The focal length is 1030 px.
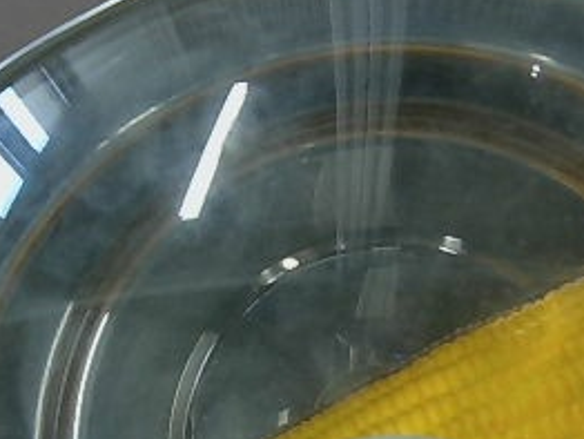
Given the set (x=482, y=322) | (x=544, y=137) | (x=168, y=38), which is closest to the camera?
(x=168, y=38)

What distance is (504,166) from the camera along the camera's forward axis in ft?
0.827

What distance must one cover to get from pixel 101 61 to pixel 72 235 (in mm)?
45

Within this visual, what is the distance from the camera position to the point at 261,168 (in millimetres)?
252

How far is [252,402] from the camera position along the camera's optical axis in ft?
0.893

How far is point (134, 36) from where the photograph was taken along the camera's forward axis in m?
0.216

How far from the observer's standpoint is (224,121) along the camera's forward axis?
23.9 cm

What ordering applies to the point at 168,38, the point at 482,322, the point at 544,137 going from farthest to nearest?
the point at 482,322, the point at 544,137, the point at 168,38

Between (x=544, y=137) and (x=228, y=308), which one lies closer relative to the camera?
(x=544, y=137)

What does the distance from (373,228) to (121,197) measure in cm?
6.6

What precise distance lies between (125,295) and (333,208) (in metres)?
0.057

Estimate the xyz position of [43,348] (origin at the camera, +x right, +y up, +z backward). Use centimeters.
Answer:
(-6.0, -3.1, -24.8)

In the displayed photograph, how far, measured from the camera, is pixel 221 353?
0.888 ft

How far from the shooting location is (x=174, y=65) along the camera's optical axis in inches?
8.84

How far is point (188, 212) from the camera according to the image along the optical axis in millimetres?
254

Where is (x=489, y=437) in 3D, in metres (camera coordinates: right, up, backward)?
(0.049, -0.054, -0.251)

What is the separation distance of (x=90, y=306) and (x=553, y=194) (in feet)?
0.385

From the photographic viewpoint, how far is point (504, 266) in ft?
0.872

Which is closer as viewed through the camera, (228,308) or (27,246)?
(27,246)

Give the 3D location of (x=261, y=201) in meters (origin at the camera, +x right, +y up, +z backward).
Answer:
(-0.007, 0.004, -0.259)

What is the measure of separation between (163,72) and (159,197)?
0.115ft

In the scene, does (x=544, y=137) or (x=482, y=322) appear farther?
(x=482, y=322)

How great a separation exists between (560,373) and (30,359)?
0.129m
